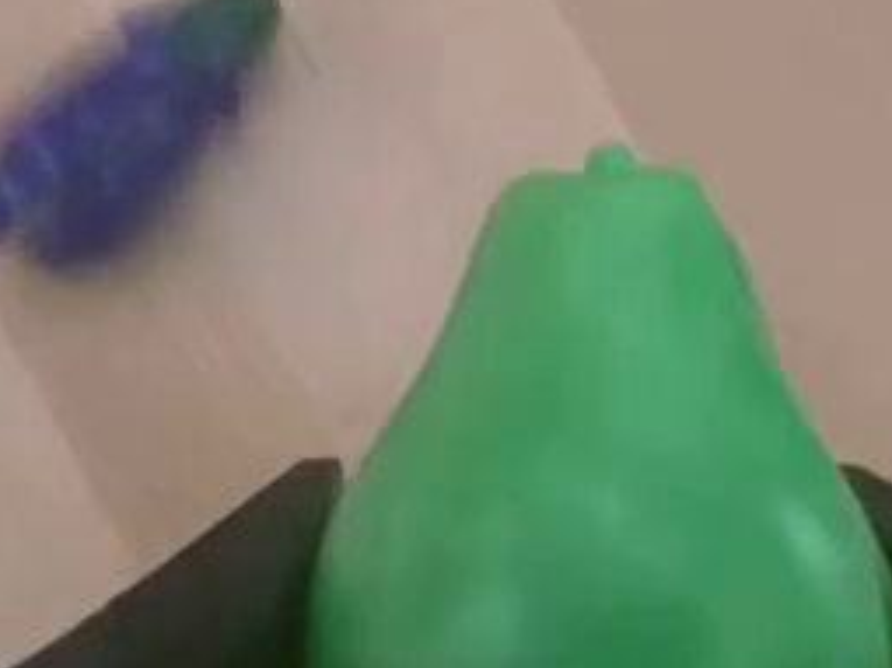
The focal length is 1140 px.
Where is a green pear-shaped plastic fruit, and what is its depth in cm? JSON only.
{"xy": [613, 648], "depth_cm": 7.5}
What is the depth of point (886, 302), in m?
0.28
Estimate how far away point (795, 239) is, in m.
0.28
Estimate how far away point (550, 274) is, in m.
0.09
